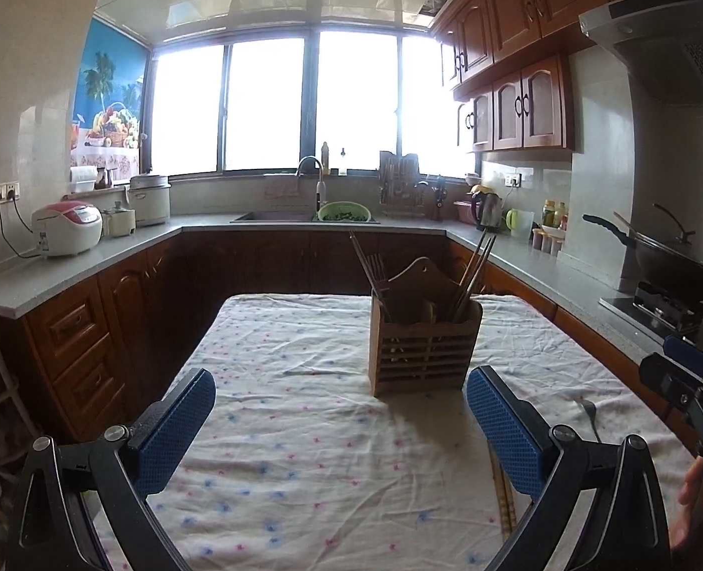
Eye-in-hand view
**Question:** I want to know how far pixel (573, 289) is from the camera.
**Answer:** roughly 73.1 cm

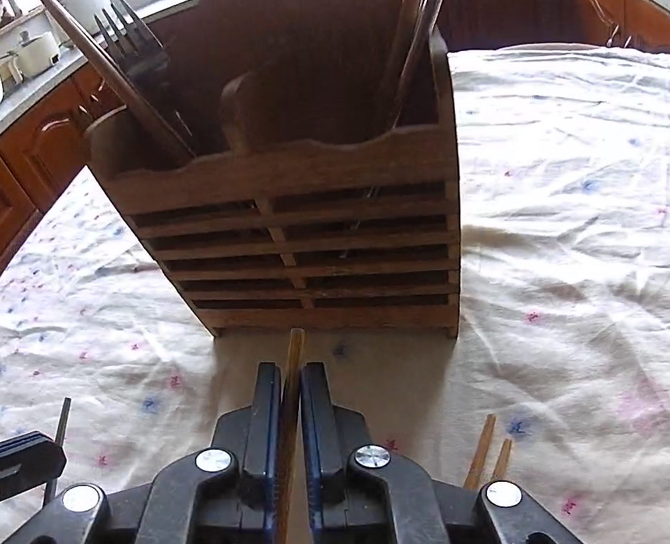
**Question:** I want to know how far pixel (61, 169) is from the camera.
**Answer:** roughly 102.3 cm

